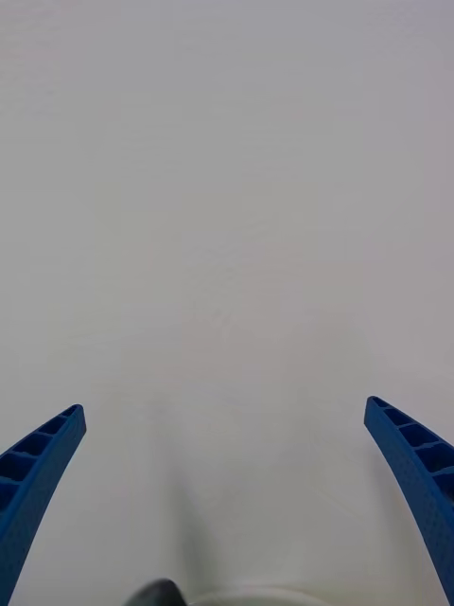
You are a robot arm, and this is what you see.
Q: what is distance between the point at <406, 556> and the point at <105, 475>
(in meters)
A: Approximately 0.155 m
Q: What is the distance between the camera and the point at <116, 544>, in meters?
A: Approximately 0.196 m
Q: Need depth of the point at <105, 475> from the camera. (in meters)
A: Approximately 0.193 m
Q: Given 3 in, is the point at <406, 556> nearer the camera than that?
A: Nope
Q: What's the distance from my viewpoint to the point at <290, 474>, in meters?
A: Approximately 0.185 m
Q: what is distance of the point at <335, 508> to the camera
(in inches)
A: Approximately 7.2 in
